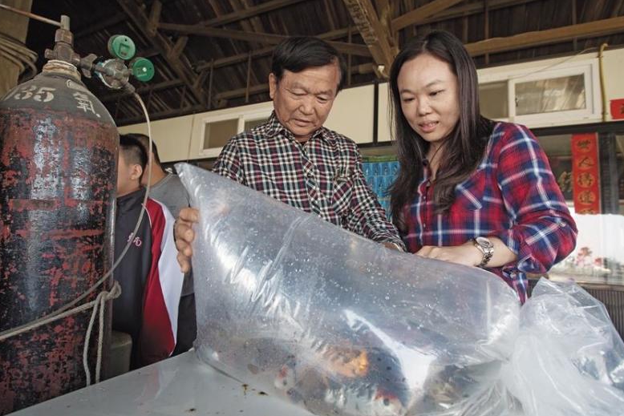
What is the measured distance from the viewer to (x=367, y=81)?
192 inches

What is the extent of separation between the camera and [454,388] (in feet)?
2.02

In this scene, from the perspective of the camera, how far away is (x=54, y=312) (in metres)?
0.79

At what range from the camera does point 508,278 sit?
1140mm

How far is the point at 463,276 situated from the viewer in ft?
2.33

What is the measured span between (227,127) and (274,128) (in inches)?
149

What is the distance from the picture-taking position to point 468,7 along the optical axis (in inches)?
165

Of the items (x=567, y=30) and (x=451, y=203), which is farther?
(x=567, y=30)

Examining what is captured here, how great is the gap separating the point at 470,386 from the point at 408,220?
83 cm

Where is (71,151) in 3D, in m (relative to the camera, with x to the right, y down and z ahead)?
(-0.58, -0.13, 0.84)

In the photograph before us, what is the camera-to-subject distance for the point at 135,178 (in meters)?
2.48

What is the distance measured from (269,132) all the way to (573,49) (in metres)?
4.09

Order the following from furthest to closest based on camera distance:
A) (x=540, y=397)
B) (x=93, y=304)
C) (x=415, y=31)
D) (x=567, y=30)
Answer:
(x=415, y=31)
(x=567, y=30)
(x=93, y=304)
(x=540, y=397)

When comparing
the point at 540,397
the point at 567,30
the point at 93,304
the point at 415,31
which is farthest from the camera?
the point at 415,31

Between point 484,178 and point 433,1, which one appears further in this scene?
point 433,1

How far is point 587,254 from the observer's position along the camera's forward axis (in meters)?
3.80

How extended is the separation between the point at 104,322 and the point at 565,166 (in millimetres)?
4524

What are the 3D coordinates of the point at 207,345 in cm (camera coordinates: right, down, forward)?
(-25, 33, 85)

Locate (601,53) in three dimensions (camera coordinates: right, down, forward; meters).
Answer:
(2.76, -1.48, 3.64)

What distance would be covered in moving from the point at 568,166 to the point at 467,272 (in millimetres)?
4093

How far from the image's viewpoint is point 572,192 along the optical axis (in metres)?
4.03

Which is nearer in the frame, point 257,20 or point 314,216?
point 314,216

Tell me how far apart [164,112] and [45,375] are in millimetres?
5822
